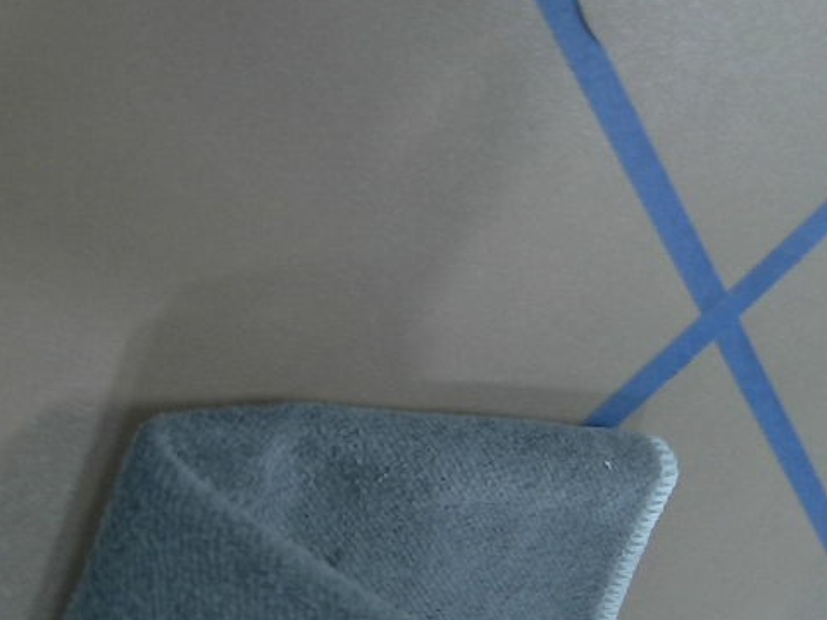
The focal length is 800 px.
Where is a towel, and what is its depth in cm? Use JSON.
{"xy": [300, 562], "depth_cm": 16.9}
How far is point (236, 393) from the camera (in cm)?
18.9
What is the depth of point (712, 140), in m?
0.22
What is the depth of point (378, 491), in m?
0.20
